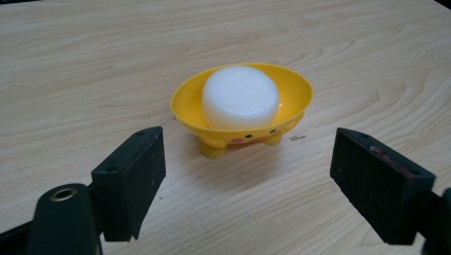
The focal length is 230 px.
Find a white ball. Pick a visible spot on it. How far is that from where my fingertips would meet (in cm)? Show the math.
Where the fingertips would meet: at (245, 142), depth ≈ 11.4 cm
White ball: at (239, 94), depth ≈ 18.6 cm
Ahead = object depth − fingertip depth = 18.6 − 11.4 = 7.2 cm
Right of the fingertips ≈ 0.2 cm
Down from the fingertips ≈ -3.5 cm
Total distance = √(ahead² + right² + down²) = √(7.2² + 0.2² + (-3.5)²) = 8.0 cm
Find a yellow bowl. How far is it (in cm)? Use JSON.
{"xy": [294, 85], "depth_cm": 22.1}
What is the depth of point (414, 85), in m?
0.31
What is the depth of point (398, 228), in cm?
6.7
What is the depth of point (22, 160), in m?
0.20
